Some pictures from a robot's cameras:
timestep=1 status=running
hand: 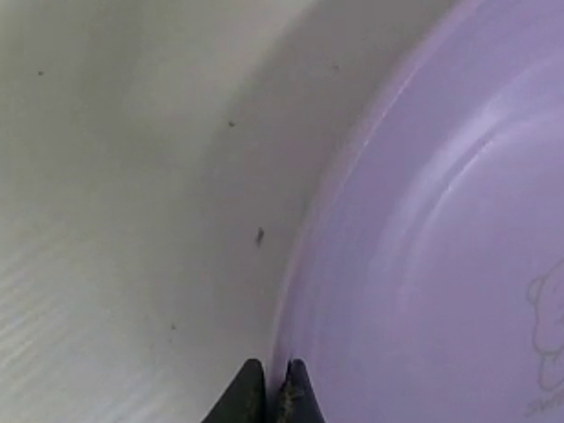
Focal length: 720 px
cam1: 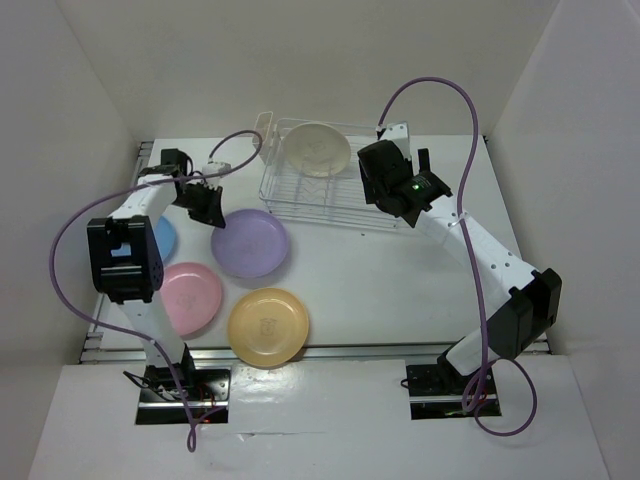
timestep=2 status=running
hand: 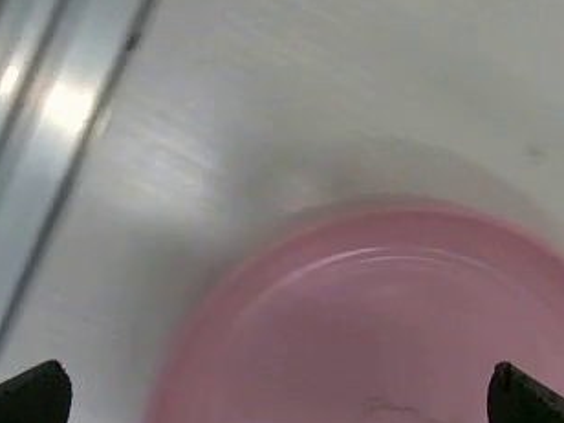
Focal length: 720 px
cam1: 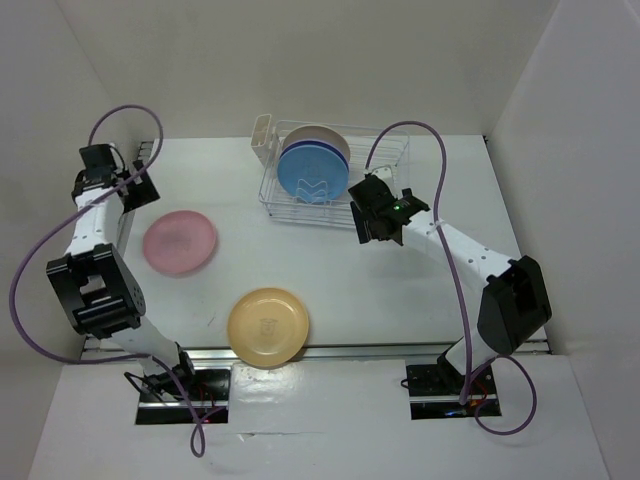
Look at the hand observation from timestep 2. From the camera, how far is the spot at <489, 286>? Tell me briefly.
11.2 inches from the camera.
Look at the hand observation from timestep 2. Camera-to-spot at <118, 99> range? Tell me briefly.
Estimated at 10.9 inches.
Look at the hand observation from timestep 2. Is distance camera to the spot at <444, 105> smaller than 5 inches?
No.
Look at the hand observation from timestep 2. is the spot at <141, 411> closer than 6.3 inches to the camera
No.
